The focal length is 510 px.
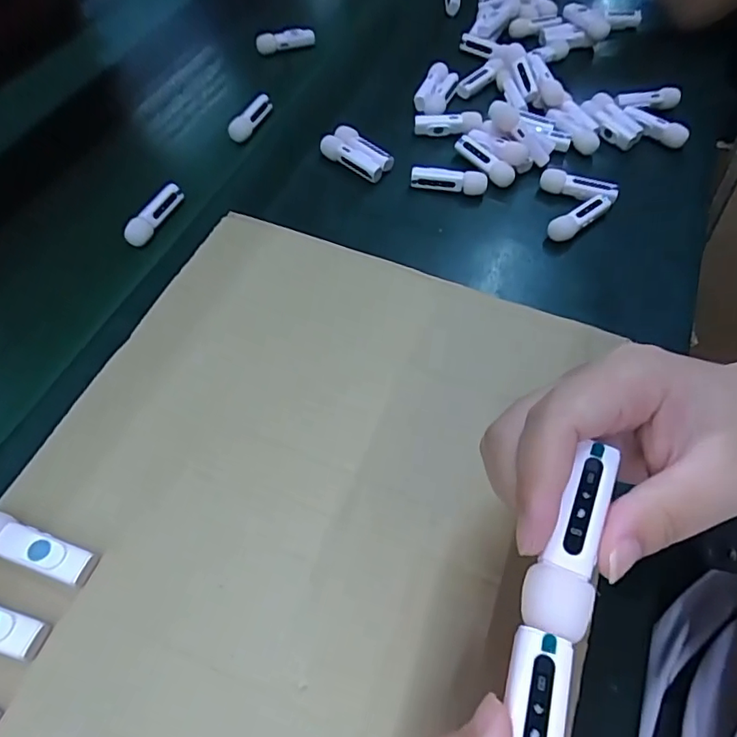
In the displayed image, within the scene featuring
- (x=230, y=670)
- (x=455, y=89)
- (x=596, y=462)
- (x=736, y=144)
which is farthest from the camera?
(x=736, y=144)

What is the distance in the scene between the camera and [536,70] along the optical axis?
51.8cm

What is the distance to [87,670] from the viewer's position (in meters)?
0.232

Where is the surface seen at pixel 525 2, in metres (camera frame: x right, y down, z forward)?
(0.177, -0.412, 0.580)

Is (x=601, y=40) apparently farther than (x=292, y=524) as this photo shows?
Yes

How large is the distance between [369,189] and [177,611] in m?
0.368

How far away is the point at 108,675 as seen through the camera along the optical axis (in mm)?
232

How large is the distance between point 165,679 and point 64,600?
6.2cm

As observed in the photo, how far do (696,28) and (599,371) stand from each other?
1.982 feet

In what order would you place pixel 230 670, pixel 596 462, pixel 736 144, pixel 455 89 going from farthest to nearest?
pixel 736 144, pixel 455 89, pixel 230 670, pixel 596 462

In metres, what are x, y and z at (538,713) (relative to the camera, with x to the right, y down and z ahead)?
(0.045, 0.092, 0.137)

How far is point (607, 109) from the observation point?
1.632 feet

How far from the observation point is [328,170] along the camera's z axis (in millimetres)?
478

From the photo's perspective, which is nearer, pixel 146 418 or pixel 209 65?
pixel 146 418

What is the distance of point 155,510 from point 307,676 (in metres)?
0.112

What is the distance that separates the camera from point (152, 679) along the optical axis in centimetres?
23.2

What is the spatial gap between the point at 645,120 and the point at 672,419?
1.425 ft

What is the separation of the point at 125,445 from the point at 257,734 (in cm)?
15.6

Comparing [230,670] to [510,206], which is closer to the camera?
[230,670]

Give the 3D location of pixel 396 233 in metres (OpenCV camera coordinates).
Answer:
(0.024, -0.114, 0.434)

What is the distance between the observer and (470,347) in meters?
0.324

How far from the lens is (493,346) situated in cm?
32.4

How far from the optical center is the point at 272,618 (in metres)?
0.246
